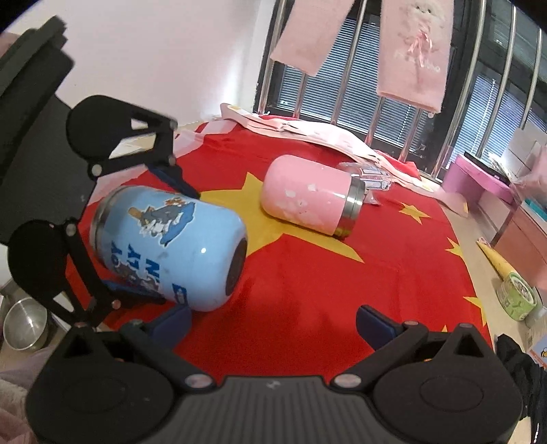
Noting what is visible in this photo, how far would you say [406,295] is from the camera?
0.803 ft

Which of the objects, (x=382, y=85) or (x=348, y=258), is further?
(x=382, y=85)

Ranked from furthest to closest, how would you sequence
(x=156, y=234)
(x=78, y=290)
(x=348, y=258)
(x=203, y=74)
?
1. (x=203, y=74)
2. (x=348, y=258)
3. (x=78, y=290)
4. (x=156, y=234)

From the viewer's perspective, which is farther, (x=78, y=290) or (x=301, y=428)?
(x=78, y=290)

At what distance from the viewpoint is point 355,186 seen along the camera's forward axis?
0.266m

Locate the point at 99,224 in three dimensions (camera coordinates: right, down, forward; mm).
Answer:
(-125, -15, 149)

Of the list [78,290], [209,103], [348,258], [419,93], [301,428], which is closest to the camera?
[301,428]

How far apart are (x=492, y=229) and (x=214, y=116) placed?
0.864 metres

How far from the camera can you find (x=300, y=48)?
0.550 m

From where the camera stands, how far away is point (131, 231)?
149 mm

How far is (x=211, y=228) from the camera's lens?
15.4 cm

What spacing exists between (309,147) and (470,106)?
0.614 m

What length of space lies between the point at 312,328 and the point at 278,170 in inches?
6.90

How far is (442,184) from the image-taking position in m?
0.678

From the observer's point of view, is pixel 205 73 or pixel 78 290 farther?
pixel 205 73

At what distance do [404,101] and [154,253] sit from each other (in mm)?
746

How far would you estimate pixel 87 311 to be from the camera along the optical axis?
12.4 cm

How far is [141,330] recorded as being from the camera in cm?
7.8

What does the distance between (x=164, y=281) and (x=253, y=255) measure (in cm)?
11.0

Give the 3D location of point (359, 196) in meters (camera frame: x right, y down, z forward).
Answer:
(0.091, -0.054, 0.264)

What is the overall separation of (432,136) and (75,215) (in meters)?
0.918

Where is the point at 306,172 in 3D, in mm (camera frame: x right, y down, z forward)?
(34, -81, 274)

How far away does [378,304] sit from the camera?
0.229 m
